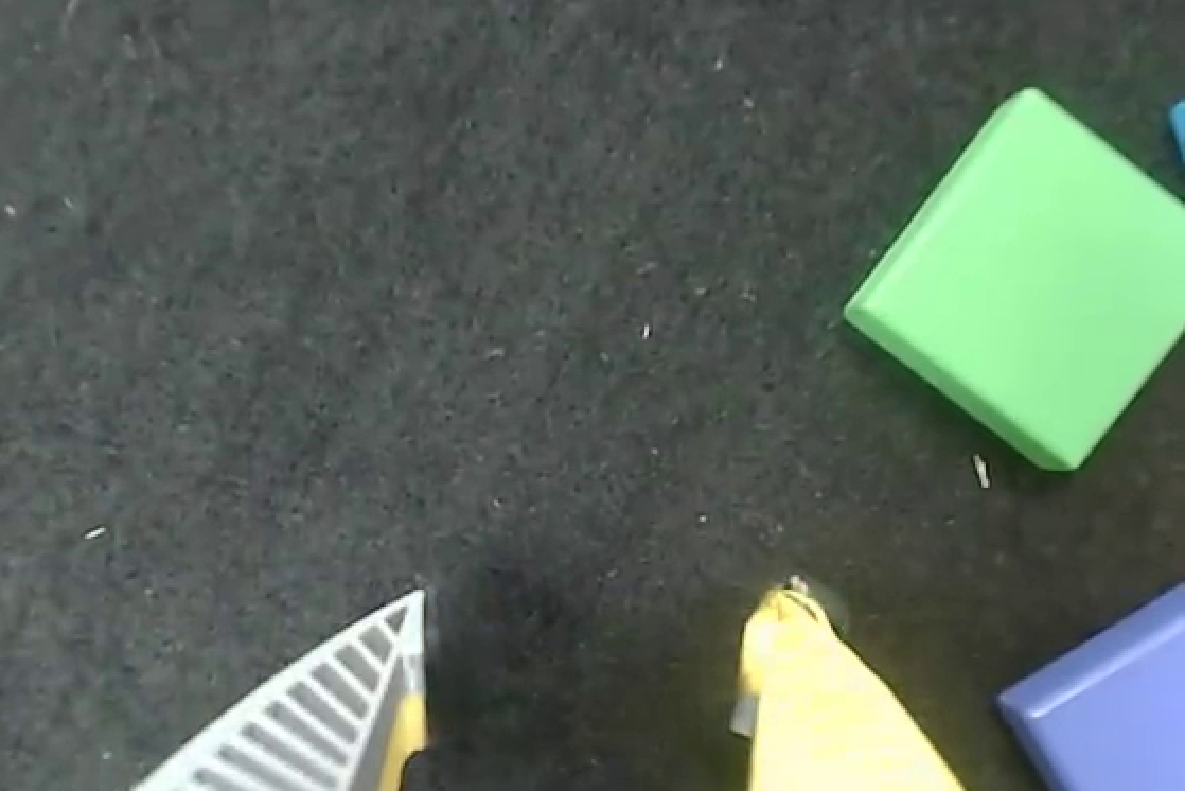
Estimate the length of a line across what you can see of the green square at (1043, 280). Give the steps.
True span ≈ 3.5 cm
Endpoints: (951, 400), (1132, 165)
Span in the image = sqrt((1132 - 951)^2 + (400 - 165)^2) = 297 px
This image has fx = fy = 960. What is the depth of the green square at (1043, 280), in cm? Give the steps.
Depth = focal length * true span / span in the image = 960 * 3.5 / 297 = 11.3 cm
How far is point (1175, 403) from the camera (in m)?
0.129
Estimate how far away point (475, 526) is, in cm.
13.1
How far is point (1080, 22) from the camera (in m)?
0.128
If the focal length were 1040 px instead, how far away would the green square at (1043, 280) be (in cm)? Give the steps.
Depth = focal length * true span / span in the image = 1040 * 3.5 / 297 = 12.3 cm
